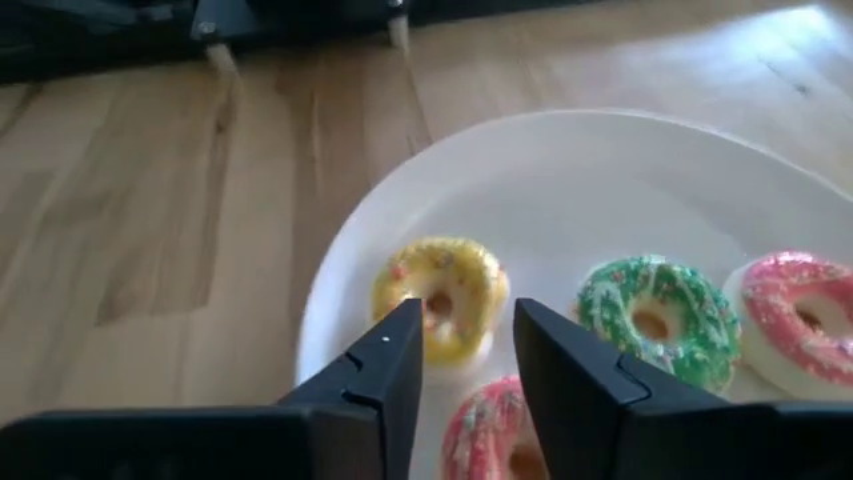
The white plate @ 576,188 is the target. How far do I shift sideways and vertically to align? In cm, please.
The alignment correction needed for the white plate in the gripper's frame is 5.0 centimeters to the right and 1.3 centimeters up.
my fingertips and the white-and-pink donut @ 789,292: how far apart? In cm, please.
Measured from the fingertips, the white-and-pink donut @ 789,292 is 10.3 centimeters away.
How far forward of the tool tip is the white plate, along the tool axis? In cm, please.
The forward offset of the white plate from the gripper's fingertips along the gripper's pointing direction is 8.2 centimeters.
